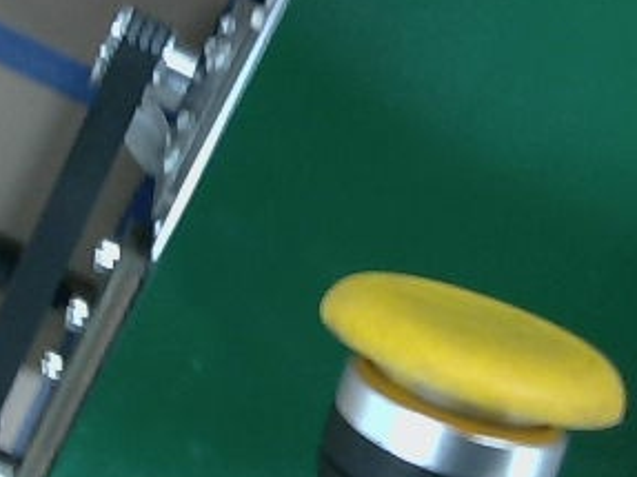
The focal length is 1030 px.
Q1. What's the camera depth reading for the long dark-green conveyor belt located at column 622, row 56? Roughly is fine. Tell me briefly.
A1. Maybe 8 inches.

Q2. What distance separates the yellow mushroom-capped push button located at column 478, row 356 from the camera? Roughly is fine. Answer in a sentence.
A2. I'd estimate 5 inches.

